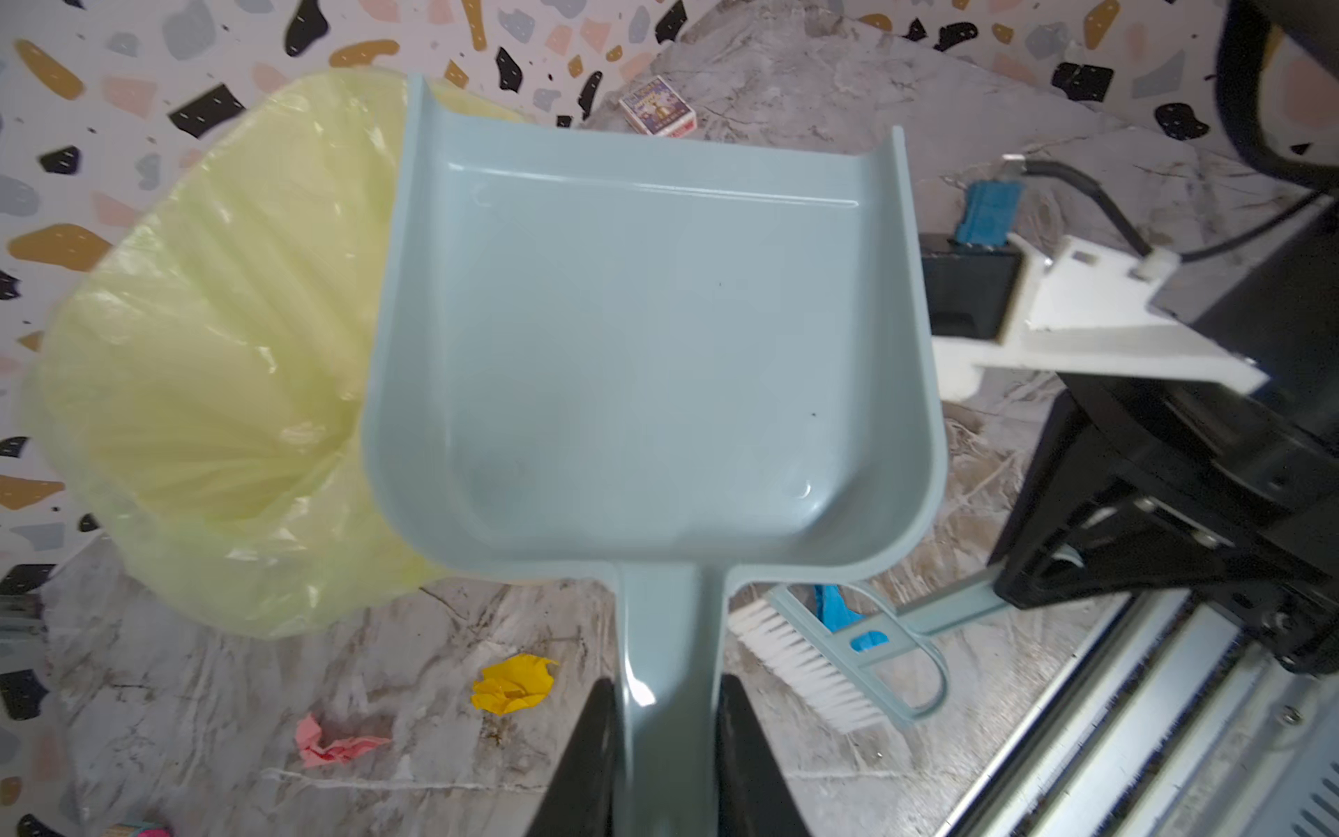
**Question:** open gripper how much for the yellow scrap at (x=513, y=683) (cm)?
**Answer:** ~3.9 cm

